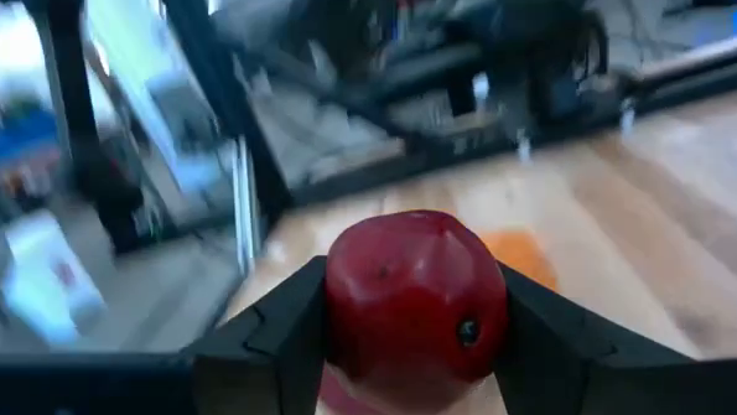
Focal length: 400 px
the surface at 257,123 depth (from camera): 19.4 inches
the surface at 532,144 depth (from camera): 17.9 inches
the surface at 146,254 depth (from camera): 22.7 inches
the surface at 154,221 depth (from camera): 22.9 inches
the surface at 248,336 depth (from camera): 2.5 inches
